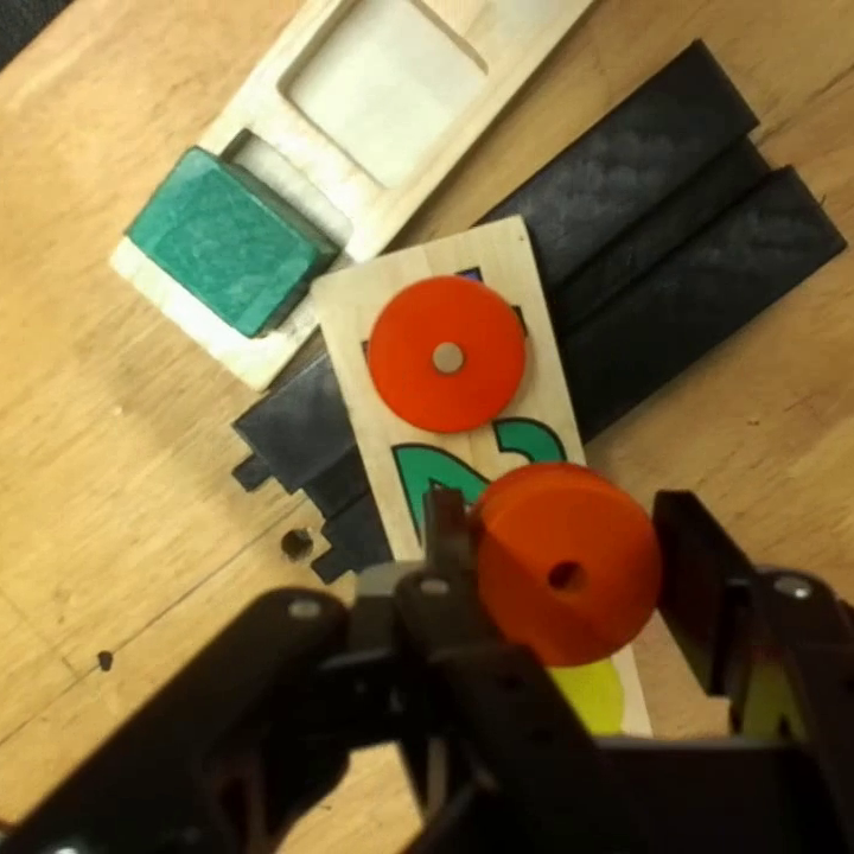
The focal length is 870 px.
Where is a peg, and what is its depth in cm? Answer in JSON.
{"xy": [450, 356], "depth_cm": 20.3}
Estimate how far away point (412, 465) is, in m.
0.22
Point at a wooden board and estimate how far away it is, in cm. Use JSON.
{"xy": [547, 392], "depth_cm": 21.3}
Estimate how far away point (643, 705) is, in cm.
23.5
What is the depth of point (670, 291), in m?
0.22
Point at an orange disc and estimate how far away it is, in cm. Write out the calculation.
Pixel: (568, 528)
Endpoints: (564, 464), (575, 667)
Apparent size = √((575 - 564)² + (667 - 464)²) = 203 px
Physical size ≈ 3.7 cm
Distance = focal length · physical size / apparent size = 870 · 3.7 / 203 = 15.9 cm
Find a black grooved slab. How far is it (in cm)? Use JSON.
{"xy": [700, 285], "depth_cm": 22.1}
